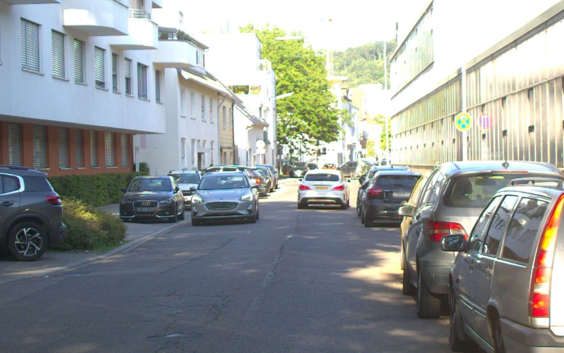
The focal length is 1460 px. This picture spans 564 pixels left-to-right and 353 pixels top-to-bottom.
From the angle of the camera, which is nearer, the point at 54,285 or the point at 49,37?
the point at 54,285

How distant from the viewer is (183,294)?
677 inches

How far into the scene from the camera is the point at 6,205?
83.9 feet

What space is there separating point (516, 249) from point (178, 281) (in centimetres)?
1064

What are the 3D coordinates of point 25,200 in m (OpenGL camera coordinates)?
(-4.53, -0.42, -25.70)

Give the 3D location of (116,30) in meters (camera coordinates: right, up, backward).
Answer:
(-5.90, 5.16, -51.95)

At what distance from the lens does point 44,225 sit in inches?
1018

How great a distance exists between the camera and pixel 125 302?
53.8 feet

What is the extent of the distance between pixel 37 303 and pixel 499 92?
1159 inches

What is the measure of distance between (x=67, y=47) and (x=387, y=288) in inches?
1244

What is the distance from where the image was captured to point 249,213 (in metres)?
40.2

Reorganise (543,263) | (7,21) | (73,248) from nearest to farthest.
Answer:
(543,263)
(73,248)
(7,21)

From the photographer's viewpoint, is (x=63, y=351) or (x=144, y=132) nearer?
(x=63, y=351)

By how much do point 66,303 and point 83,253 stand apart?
10.8m

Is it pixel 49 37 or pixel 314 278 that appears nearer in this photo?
pixel 314 278

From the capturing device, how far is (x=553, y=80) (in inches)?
1309

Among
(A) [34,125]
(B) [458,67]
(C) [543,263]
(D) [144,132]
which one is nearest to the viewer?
(C) [543,263]

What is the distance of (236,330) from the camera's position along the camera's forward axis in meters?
13.1

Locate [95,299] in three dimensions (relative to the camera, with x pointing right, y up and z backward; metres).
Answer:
(-2.20, -1.43, -17.16)

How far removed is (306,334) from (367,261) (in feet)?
34.3

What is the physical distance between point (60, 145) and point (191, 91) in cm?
2314

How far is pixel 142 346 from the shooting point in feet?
39.8

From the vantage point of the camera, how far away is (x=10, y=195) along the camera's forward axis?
2564 centimetres
